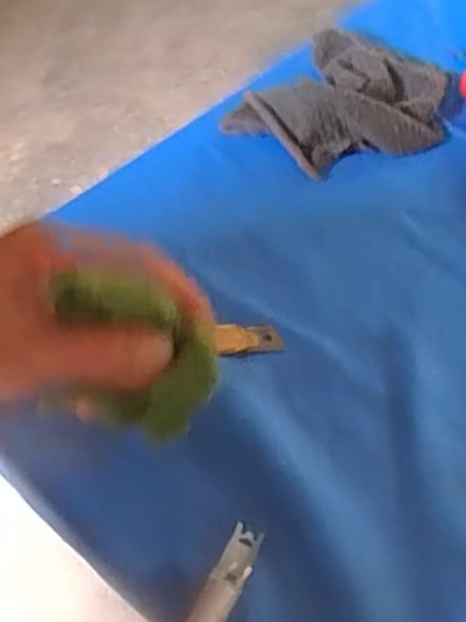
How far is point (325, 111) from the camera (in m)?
0.515
